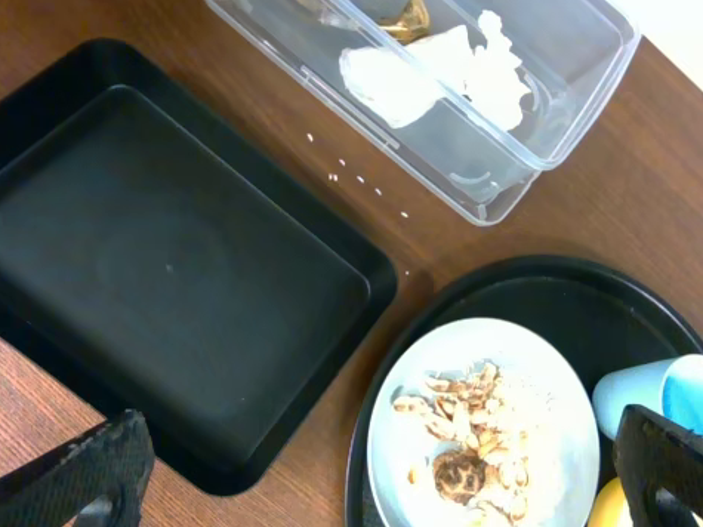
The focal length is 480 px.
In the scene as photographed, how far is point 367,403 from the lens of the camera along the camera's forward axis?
0.331 m

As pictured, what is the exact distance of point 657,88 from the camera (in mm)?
502

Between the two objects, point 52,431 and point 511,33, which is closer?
point 52,431

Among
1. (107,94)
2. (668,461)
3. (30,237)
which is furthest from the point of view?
(107,94)

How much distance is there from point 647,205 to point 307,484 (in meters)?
0.408

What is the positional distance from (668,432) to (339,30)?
380mm

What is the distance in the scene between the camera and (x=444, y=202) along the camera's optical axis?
0.406 meters

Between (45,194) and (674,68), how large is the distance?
2.053ft

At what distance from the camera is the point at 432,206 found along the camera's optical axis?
403 millimetres

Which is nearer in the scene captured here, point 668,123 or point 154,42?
point 154,42

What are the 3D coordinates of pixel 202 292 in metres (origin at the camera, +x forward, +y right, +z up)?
(0.345, -0.104, -0.020)

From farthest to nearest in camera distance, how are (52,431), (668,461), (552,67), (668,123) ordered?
(668,123)
(552,67)
(52,431)
(668,461)

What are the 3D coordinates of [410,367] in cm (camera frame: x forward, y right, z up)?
(35.0, 4.4, -7.6)

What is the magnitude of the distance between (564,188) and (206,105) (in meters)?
0.320

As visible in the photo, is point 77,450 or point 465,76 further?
point 465,76

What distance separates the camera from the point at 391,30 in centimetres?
41.8

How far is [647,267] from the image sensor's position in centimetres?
43.9

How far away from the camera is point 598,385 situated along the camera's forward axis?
38.9 centimetres

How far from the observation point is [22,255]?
32.7 cm

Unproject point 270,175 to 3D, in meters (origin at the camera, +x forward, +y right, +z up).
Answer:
(0.358, -0.059, 0.065)

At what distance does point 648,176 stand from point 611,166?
4.6 cm

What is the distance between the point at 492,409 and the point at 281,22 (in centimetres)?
35.5

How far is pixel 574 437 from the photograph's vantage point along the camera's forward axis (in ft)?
1.193
